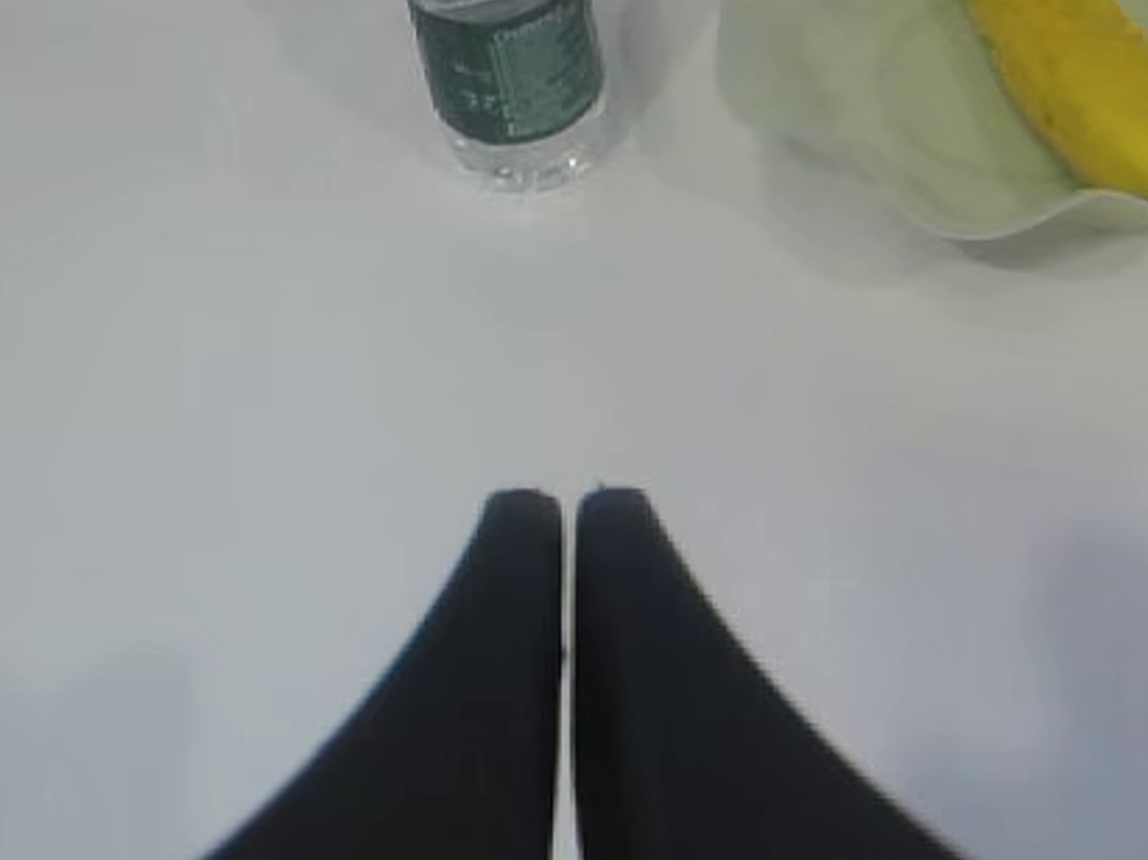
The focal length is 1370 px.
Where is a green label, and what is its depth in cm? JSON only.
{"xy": [518, 79], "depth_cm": 41.9}
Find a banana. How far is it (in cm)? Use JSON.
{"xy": [1082, 71], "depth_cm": 41.2}
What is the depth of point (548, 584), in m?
0.099
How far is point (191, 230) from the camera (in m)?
0.479
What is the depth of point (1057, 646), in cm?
34.4
